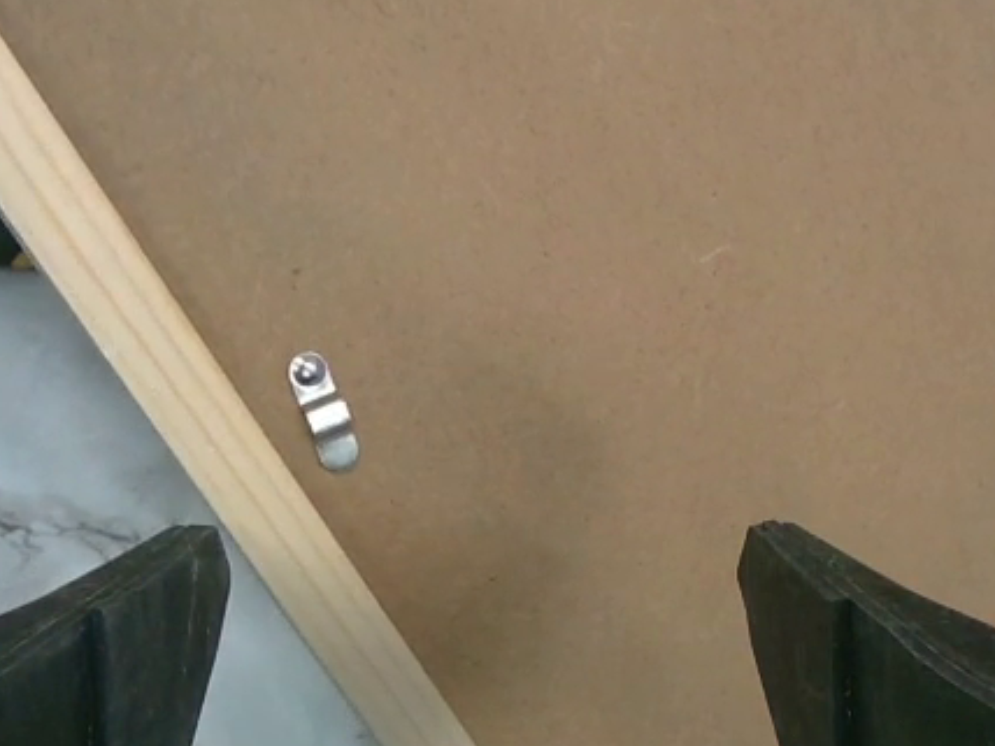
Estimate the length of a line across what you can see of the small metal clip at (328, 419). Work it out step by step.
Real span: about 2.3 cm
Endpoints: (303, 353), (347, 468)
Span in the image = sqrt((347 - 303)^2 + (468 - 353)^2) = 123 px
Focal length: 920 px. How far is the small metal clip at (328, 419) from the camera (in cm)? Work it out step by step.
Depth = focal length * real span / span in the image = 920 * 2.3 / 123 = 17.2 cm
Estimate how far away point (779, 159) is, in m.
0.225
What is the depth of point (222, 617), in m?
0.147
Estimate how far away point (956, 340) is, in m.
0.258
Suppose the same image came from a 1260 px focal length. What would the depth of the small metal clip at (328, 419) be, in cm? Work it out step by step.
Depth = focal length * real span / span in the image = 1260 * 2.3 / 123 = 23.6 cm
